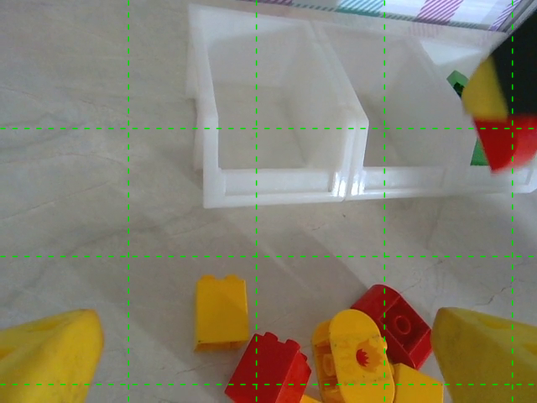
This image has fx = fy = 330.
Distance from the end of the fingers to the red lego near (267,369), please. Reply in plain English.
Distance is 11.3 cm.
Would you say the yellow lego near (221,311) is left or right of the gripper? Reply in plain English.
Left, I think.
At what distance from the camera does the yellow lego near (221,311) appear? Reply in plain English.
The depth is 20.3 cm.
